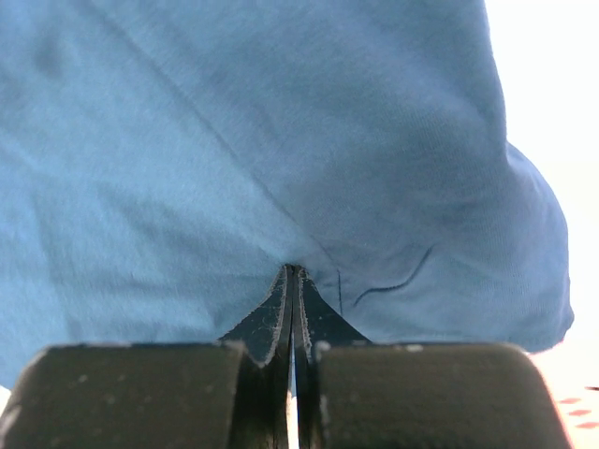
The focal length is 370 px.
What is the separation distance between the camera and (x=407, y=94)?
11.9 centimetres

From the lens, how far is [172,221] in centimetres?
13.5

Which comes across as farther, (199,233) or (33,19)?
(199,233)

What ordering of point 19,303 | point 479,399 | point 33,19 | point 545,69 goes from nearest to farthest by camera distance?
point 479,399 < point 33,19 < point 545,69 < point 19,303

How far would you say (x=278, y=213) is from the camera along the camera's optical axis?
0.449 feet

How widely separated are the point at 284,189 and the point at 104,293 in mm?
84

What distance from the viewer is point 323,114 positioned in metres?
0.123

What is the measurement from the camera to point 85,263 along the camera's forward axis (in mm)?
142

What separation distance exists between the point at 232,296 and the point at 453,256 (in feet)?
0.302

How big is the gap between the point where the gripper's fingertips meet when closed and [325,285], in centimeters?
1.5

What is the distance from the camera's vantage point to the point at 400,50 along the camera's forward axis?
4.54 inches

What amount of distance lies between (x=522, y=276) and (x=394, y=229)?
0.059 m

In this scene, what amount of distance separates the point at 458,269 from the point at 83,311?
155 mm

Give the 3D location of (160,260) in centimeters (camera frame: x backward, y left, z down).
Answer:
(-14.1, 5.3, 1.4)

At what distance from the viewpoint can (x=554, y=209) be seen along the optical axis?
145 millimetres

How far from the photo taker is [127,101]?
0.381 ft

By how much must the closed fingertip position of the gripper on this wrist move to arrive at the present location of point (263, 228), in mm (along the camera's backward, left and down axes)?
(10, 11, -19)

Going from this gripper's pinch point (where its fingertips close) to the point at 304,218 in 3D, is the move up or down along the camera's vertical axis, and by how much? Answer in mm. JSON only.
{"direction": "up", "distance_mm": 23}

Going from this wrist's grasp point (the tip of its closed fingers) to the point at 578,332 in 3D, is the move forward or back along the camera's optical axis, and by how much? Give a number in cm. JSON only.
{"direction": "forward", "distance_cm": 5.7}

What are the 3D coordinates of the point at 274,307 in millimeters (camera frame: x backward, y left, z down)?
(-100, 6, 22)

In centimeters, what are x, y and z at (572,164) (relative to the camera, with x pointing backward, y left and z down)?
(-14.7, -11.1, -2.5)

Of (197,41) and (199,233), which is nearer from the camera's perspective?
(197,41)

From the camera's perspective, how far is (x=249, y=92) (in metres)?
0.118

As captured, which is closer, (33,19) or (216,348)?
(216,348)

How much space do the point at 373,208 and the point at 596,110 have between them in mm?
91

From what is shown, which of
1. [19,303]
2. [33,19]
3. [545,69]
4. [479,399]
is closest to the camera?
[479,399]

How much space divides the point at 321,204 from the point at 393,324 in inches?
2.64
